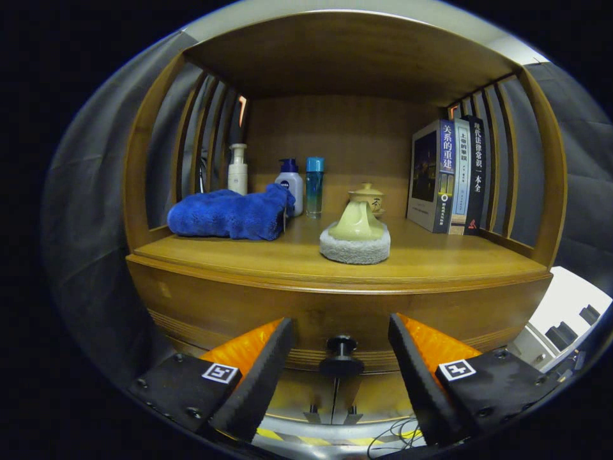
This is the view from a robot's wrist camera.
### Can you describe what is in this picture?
A fisheye view shows a gripper with black and orange fingers in front of a wooden shelf holding a blue towel, some bottles, a small greenish-yellow object on a grey pad, and a few upright books.

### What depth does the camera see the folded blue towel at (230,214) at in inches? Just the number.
10.1

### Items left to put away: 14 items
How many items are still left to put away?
14 items

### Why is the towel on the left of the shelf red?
It isn't red; it's blue.

